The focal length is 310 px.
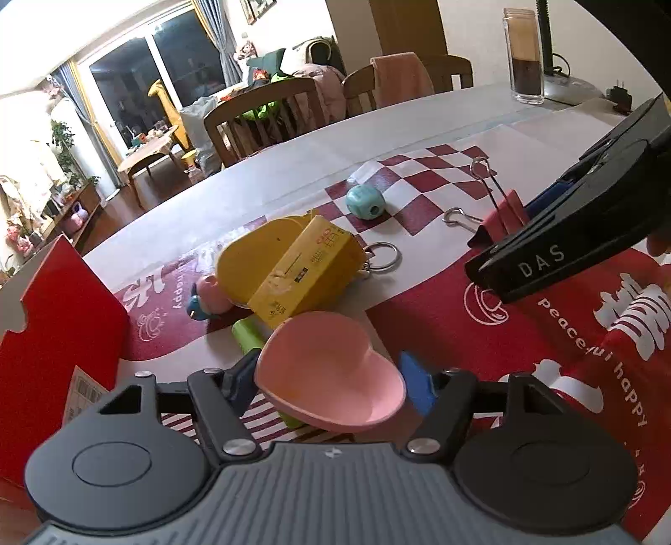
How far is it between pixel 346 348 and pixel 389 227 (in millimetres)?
123

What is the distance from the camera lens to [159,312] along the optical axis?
0.829ft

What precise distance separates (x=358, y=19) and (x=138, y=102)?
11.968 ft

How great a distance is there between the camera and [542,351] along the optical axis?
0.449 ft

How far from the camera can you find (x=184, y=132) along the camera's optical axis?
11.967 ft

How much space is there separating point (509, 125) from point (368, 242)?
0.29 m

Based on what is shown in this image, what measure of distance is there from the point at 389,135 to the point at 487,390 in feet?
1.24

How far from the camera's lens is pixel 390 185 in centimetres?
27.4

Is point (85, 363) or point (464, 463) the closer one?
point (464, 463)

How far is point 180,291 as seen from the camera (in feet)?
0.87

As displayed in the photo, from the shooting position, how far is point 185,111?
6.108ft

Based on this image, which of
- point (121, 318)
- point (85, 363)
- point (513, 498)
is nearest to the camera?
point (513, 498)

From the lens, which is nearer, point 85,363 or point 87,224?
point 85,363

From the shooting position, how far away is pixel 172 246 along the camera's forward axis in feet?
1.09

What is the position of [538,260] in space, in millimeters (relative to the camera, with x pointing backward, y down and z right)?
(-95, -7, 75)

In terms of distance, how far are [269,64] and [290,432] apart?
3.14 m

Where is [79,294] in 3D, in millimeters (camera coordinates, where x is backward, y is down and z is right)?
(-199, 12, -208)

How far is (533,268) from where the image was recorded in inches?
3.88

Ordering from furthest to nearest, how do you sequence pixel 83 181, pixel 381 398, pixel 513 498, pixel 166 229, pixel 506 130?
pixel 83 181
pixel 166 229
pixel 506 130
pixel 381 398
pixel 513 498

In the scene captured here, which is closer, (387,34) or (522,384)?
(522,384)

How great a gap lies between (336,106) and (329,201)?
63.07 inches

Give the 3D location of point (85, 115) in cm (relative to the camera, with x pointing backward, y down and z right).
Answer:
(-290.3, -227.4, -340.7)

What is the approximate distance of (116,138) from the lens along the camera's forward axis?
3474mm
